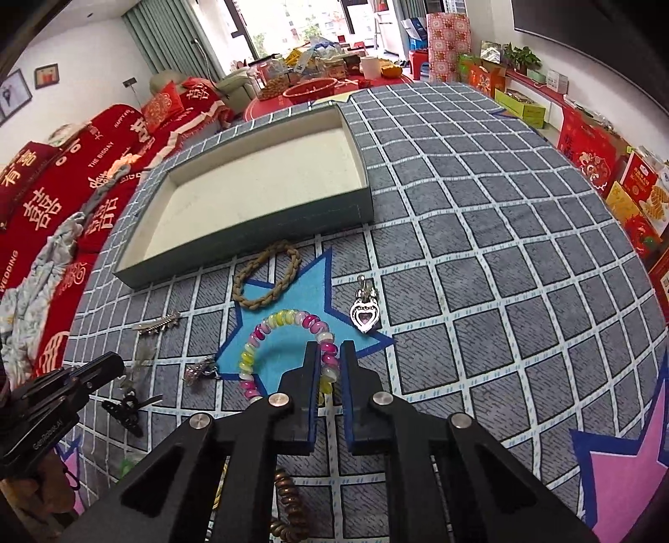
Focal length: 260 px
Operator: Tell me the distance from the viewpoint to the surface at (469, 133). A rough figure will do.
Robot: about 24 cm
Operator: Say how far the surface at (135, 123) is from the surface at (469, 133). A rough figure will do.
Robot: about 241 cm
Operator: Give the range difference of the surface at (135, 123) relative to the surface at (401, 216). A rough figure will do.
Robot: about 117 cm
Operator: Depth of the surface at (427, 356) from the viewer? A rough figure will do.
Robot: about 14 cm
